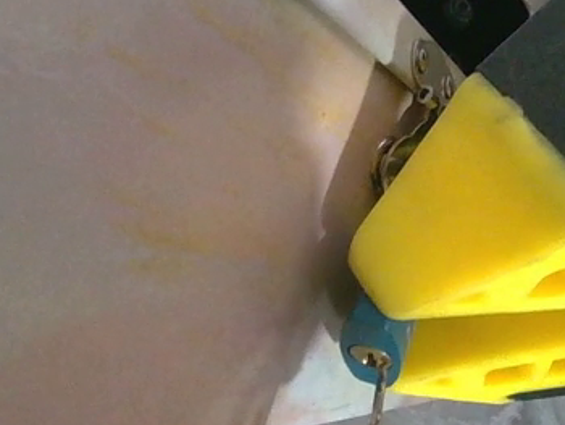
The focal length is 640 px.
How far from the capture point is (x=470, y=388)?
12.9 centimetres

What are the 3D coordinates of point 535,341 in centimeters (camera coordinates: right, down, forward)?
(5.0, 2.6, 12.0)

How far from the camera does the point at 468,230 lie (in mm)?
100

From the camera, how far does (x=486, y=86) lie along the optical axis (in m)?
0.105

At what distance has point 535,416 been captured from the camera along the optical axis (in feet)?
1.478

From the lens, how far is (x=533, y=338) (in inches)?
4.74

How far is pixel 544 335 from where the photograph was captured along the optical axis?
0.395ft

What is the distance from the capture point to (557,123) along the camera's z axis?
97 millimetres

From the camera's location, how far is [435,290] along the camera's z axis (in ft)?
0.331

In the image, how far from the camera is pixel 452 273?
99 mm
